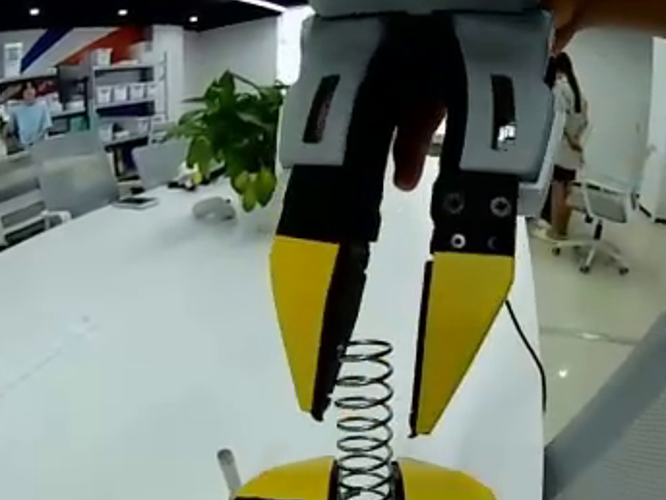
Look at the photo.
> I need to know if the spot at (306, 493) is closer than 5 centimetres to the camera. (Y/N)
N
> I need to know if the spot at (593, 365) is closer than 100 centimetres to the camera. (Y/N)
N
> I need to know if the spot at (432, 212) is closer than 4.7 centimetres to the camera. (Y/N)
N
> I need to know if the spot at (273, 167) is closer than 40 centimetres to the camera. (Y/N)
N
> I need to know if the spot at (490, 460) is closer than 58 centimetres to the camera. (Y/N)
Y
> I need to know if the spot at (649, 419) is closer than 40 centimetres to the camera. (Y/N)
Y
